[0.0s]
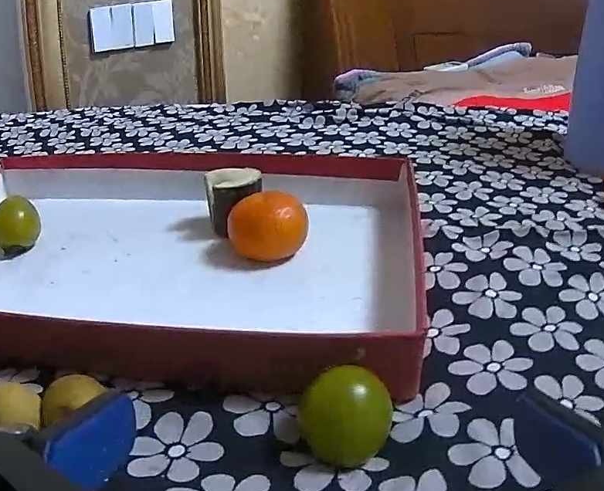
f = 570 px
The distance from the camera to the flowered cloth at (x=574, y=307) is 27.5 cm.
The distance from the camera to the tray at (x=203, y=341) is 21.8 cm.
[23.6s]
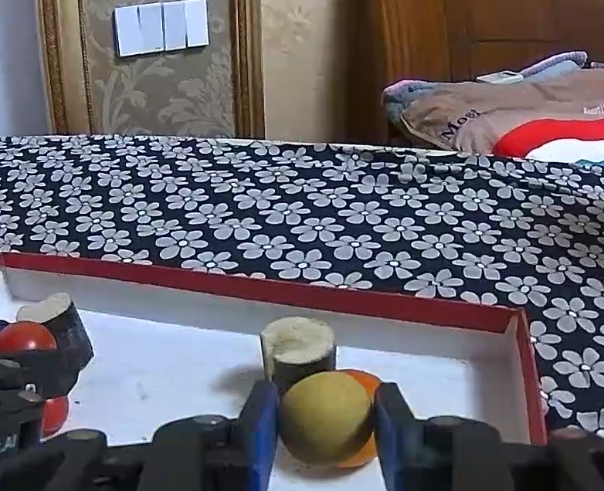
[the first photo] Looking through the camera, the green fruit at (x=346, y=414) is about 18.1 cm away.
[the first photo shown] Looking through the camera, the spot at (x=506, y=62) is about 140.8 cm away.
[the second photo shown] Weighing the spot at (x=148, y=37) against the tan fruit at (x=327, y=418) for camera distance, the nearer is the tan fruit at (x=327, y=418).
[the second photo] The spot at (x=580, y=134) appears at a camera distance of 98.7 cm.
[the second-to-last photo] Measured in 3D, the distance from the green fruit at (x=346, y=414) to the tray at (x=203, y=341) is 6.6 cm.
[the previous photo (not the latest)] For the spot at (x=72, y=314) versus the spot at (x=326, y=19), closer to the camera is the spot at (x=72, y=314).
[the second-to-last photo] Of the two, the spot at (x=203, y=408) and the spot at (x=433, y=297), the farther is the spot at (x=433, y=297).
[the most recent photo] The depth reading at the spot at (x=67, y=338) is 28.2 cm.
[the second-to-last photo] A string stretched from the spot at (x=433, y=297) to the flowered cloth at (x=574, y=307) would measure 7.6 cm.
